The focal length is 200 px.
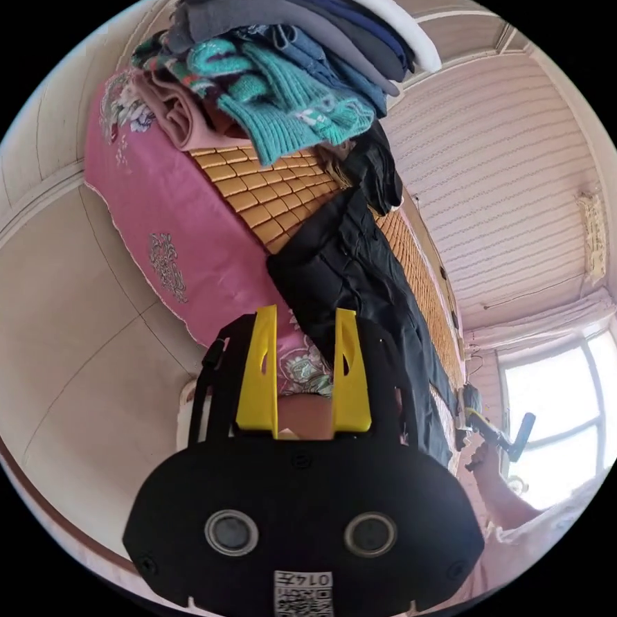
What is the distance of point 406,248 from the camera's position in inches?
25.18

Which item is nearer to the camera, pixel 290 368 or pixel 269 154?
pixel 269 154

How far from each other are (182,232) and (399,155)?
1991 mm

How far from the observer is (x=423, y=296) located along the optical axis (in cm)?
66.2

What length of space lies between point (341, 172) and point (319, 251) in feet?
0.880

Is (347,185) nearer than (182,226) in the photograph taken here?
No

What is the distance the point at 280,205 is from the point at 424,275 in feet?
2.551

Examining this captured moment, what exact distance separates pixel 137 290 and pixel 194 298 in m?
0.415

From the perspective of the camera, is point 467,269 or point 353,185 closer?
point 353,185

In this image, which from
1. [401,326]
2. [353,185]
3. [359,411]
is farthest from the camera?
[353,185]

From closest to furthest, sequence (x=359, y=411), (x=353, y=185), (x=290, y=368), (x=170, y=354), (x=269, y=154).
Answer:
(x=359, y=411) → (x=269, y=154) → (x=290, y=368) → (x=353, y=185) → (x=170, y=354)

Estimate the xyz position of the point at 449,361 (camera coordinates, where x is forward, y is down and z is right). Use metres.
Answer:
(0.816, 0.273, 0.718)

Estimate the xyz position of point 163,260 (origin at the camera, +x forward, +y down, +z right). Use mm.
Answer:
(245, -73, -224)

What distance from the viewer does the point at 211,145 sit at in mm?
163

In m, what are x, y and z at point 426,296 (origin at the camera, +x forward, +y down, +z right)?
(0.700, -0.047, 0.477)

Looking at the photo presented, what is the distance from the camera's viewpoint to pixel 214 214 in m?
0.176

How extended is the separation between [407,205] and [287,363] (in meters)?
1.348

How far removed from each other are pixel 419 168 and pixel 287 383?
2029 mm

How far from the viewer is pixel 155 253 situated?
0.811 feet

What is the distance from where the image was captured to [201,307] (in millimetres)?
258

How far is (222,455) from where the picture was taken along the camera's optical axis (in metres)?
0.045

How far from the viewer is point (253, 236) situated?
0.193 m

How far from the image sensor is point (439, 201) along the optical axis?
4.637ft
